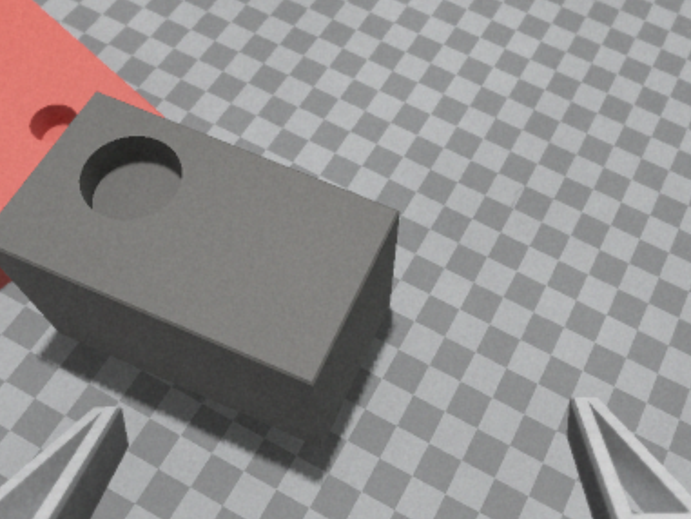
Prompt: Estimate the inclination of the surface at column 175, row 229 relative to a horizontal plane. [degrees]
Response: 0°

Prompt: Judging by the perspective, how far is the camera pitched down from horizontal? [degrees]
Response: 63°

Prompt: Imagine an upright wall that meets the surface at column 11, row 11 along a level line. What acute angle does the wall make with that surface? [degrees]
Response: 90°

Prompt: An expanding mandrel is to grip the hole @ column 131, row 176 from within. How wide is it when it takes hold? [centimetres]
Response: 2 cm

